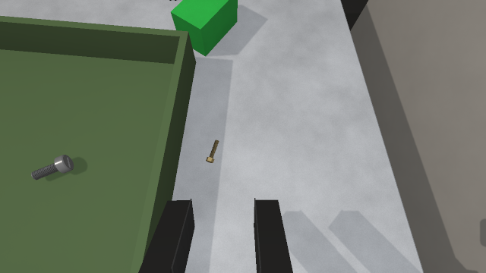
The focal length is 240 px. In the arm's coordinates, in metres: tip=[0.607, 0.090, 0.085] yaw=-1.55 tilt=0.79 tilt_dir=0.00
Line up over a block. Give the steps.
Block: at (205, 21)
Where the gripper would land if it went straight down: (228, 216)
Gap right in the picture ≈ -0.021 m
Gap up in the picture ≈ 0.175 m
Picture right, in the arm's axes = (cos(yaw), sin(yaw)) = (cos(-1.55), sin(-1.55)) = (0.021, -1.000)
Picture up, in the arm's axes = (-sin(yaw), cos(yaw)) = (1.000, 0.021)
Move = gap right × picture right + gap up × picture up = -0.021 × (0.021, -1.000) + 0.175 × (1.000, 0.021) = (0.175, 0.025) m
Target = tip + move = (0.607, 0.090) + (0.175, 0.025) = (0.782, 0.115) m
Distance to move = √(0.175² + 0.025²) = 0.177 m
Already lined up (within 0.02 m)? 0.177 ≥ 0.02, so no
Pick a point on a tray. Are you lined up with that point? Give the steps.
Tray: at (103, 134)
Where the gripper would land if it went straight down: (228, 216)
Gap right in the picture ≈ -0.117 m
Gap up in the picture ≈ 0.074 m
Picture right, in the arm's axes = (cos(yaw), sin(yaw)) = (cos(-1.55), sin(-1.55)) = (0.021, -1.000)
Picture up, in the arm's axes = (-sin(yaw), cos(yaw)) = (1.000, 0.021)
Move = gap right × picture right + gap up × picture up = -0.117 × (0.021, -1.000) + 0.074 × (1.000, 0.021) = (0.072, 0.119) m
Target = tip + move = (0.607, 0.090) + (0.072, 0.119) = (0.679, 0.209) m
Distance to move = √(0.072² + 0.119²) = 0.139 m
Lined up (within 0.02 m)? 0.139 ≥ 0.02, so no
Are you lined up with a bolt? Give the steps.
Bolt: at (213, 152)
Where the gripper would land if it went straight down: (228, 216)
Gap right in the picture ≈ -0.014 m
Gap up in the picture ≈ 0.056 m
Picture right, in the arm's axes = (cos(yaw), sin(yaw)) = (cos(-1.55), sin(-1.55)) = (0.021, -1.000)
Picture up, in the arm's axes = (-sin(yaw), cos(yaw)) = (1.000, 0.021)
Move = gap right × picture right + gap up × picture up = -0.014 × (0.021, -1.000) + 0.056 × (1.000, 0.021) = (0.056, 0.015) m
Target = tip + move = (0.607, 0.090) + (0.056, 0.015) = (0.663, 0.105) m
Distance to move = √(0.056² + 0.015²) = 0.058 m
Lined up (within 0.02 m)? 0.058 ≥ 0.02, so no
